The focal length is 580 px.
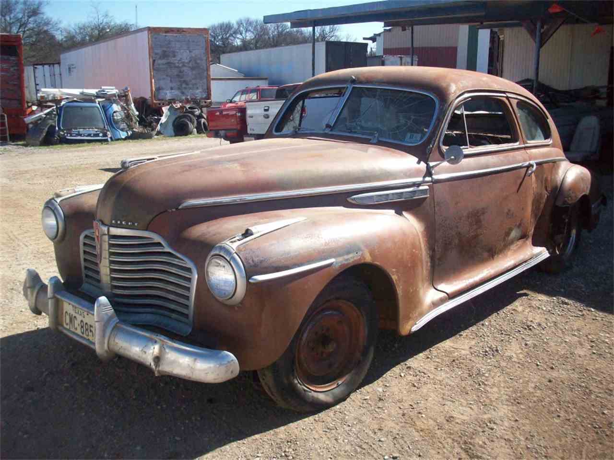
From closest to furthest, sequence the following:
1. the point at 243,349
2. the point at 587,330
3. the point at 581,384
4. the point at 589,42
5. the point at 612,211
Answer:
the point at 243,349 < the point at 581,384 < the point at 587,330 < the point at 612,211 < the point at 589,42

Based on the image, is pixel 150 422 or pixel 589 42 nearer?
pixel 150 422

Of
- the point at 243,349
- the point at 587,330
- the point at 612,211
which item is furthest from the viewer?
the point at 612,211

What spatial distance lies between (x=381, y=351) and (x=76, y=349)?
6.68 feet

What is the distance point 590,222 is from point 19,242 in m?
6.06

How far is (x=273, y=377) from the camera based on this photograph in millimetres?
2945

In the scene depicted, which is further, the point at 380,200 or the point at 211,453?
the point at 380,200

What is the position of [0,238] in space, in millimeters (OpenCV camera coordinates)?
(-3477, 95, 6609)

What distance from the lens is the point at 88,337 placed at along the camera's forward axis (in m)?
3.07

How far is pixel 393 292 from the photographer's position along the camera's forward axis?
338cm

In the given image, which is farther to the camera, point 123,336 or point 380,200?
point 380,200

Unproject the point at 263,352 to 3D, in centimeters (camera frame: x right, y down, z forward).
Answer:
(-21, 58, 278)

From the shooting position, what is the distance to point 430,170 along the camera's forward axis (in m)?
3.87

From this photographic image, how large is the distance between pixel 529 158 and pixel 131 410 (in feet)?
11.8

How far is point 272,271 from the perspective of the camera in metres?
2.72

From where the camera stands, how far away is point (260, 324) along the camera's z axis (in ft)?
8.96

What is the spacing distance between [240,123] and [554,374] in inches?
432

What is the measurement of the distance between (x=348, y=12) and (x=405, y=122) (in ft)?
32.0

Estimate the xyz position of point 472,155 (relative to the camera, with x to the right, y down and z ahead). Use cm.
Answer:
(120, -55, 425)

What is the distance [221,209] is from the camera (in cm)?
318

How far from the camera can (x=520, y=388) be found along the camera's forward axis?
3.52 meters

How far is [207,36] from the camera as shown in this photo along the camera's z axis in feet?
71.9

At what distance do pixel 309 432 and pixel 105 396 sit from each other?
1196mm
